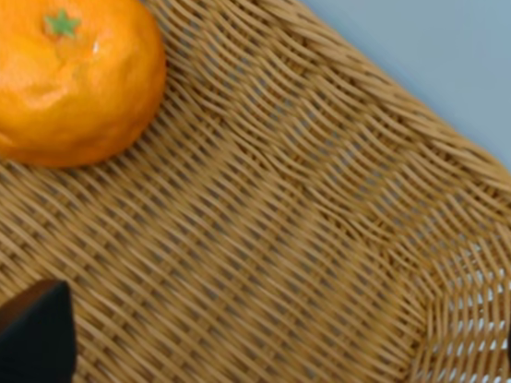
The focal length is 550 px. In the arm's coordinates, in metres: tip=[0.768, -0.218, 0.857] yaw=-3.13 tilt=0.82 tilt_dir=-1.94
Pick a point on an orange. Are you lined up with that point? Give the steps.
Orange: at (70, 61)
Going straight down, the gripper lands at: (175, 341)
Error right in the image ≈ -0.053 m
Error up in the image ≈ 0.084 m
Image right, in the arm's axes = (cos(yaw), sin(yaw)) = (cos(-3.13), sin(-3.13)) = (-1.000, -0.012)
Image up, in the arm's axes = (-sin(yaw), cos(yaw)) = (0.012, -1.000)
Move = error right × image right + error up × image up = -0.053 × (-1.000, -0.012) + 0.084 × (0.012, -1.000) = (0.054, -0.083) m
New position = tip + move = (0.768, -0.218) + (0.054, -0.083) = (0.822, -0.301) m
Length of the move = √(0.054² + (-0.083)²) = 0.099 m
Lined up (within 0.02 m)? 0.099 ≥ 0.02, so no
